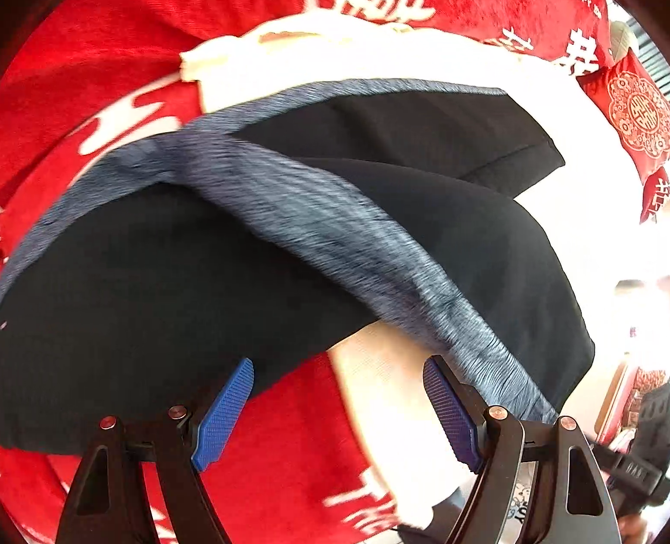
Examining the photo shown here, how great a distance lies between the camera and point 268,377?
0.130 metres

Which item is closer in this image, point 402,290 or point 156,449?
point 156,449

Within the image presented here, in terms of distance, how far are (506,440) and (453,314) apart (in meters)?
0.087

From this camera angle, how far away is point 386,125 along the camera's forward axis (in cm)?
17.5

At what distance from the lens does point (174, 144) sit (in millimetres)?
136

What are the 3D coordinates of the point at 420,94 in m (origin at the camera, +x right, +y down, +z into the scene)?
(0.078, -0.165, 0.197)

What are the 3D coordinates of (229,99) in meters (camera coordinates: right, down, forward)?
(-0.088, -0.146, 0.178)

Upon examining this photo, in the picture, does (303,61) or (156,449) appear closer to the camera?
(156,449)

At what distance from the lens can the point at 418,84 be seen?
0.658 feet

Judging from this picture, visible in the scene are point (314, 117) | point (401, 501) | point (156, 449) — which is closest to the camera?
point (156, 449)

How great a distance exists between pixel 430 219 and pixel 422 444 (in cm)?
13.6

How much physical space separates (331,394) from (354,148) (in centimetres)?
15.5

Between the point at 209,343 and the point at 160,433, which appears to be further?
the point at 209,343

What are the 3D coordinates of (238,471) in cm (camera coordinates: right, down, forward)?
(-5.4, 11.0, 11.1)

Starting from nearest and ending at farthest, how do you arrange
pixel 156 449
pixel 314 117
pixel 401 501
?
pixel 156 449
pixel 401 501
pixel 314 117

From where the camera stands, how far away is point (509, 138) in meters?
0.199

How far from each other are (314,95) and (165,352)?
20.8 centimetres

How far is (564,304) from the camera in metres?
0.170

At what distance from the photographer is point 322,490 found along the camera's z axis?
0.115m

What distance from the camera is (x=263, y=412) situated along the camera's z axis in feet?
0.408

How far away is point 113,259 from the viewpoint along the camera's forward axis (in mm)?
129

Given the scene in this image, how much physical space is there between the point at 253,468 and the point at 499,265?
197mm

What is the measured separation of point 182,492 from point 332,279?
121 millimetres
